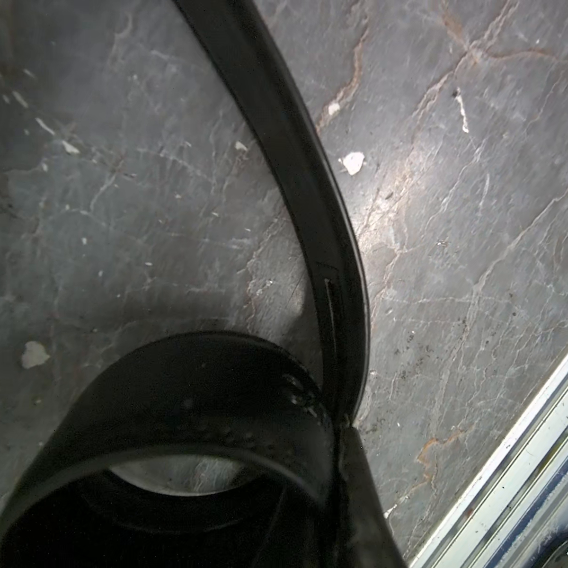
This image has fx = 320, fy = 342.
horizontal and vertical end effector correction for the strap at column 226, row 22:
left: 2.7 cm / up: 10.6 cm
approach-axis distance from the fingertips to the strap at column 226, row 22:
3.9 cm
